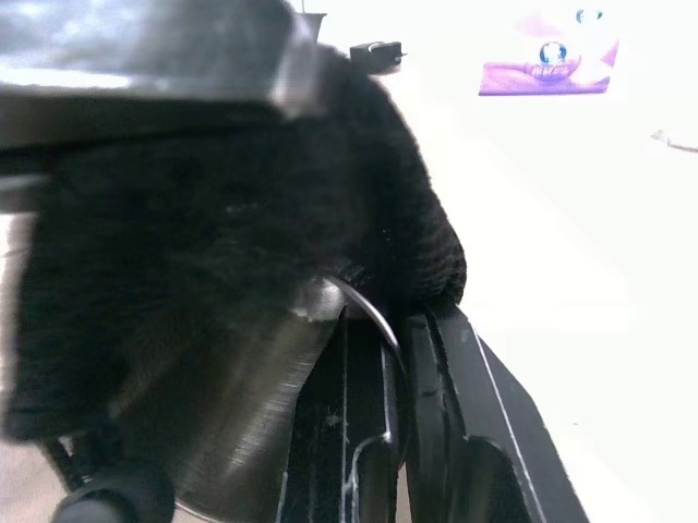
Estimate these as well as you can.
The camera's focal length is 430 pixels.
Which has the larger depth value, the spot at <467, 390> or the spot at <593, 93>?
the spot at <593, 93>

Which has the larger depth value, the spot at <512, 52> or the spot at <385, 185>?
the spot at <512, 52>

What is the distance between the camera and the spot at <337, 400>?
6.1cm

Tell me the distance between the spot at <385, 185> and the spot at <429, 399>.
3.2cm

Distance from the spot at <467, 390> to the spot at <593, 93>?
42.9cm

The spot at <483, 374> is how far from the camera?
6.4cm

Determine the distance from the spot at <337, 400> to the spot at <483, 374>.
2.2cm

